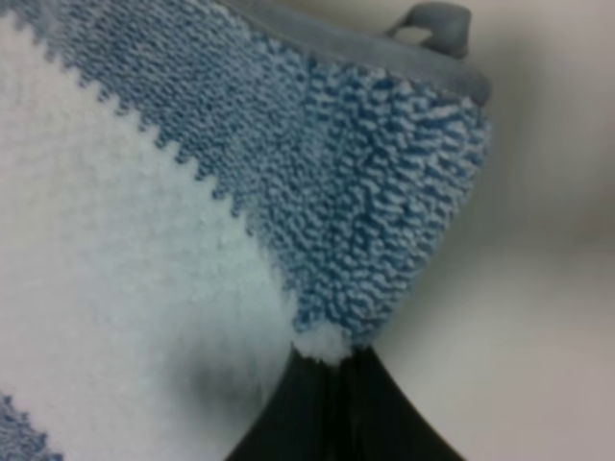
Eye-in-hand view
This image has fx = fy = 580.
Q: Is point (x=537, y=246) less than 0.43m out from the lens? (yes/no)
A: yes
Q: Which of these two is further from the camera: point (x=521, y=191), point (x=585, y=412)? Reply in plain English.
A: Of point (x=521, y=191) and point (x=585, y=412), the one sitting further away is point (x=585, y=412).
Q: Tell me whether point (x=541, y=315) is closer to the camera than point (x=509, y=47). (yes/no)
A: no
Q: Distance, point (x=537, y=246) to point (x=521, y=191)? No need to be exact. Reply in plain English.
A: The vector from point (x=537, y=246) to point (x=521, y=191) has a length of 0.03m.
